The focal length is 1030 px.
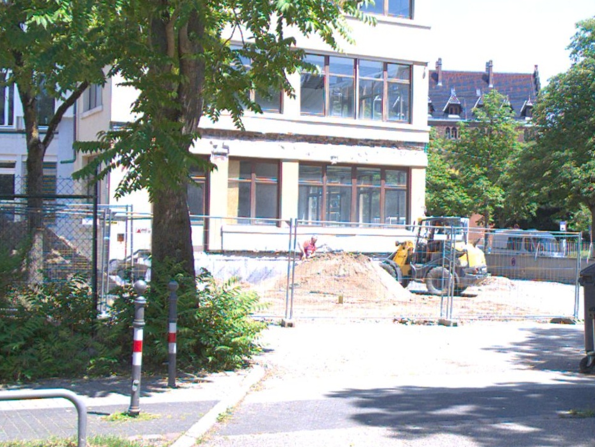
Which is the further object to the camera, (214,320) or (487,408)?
(214,320)

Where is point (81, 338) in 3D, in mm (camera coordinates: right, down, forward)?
(-2305, 1174, 11445)

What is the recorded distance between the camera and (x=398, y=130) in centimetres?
4291

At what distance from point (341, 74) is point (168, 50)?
36.3 meters

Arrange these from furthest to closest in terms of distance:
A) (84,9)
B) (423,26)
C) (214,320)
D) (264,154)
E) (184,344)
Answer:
(423,26) → (264,154) → (214,320) → (184,344) → (84,9)

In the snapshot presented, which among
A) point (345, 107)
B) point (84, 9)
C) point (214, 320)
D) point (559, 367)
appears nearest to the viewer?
point (84, 9)

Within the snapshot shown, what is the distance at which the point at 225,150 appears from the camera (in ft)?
131

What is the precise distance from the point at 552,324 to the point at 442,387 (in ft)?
38.9

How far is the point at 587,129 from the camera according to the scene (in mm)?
50986

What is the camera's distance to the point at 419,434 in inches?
327

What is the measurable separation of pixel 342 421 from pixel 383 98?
3462 cm

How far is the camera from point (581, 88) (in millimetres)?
50881

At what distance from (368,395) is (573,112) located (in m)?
47.4

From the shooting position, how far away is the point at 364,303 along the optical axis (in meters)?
27.1

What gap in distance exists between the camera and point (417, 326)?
21.0 meters

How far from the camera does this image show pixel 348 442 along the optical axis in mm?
8117

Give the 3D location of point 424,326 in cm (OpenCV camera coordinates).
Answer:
(259, 201, 2101)

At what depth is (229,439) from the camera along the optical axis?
26.3ft

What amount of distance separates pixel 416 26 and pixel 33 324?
34156 mm

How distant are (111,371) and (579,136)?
46.0m

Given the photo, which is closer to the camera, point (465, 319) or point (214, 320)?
point (214, 320)

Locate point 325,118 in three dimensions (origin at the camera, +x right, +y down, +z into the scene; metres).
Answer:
(1.10, -4.00, 41.63)

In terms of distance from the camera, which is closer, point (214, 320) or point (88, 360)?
point (88, 360)
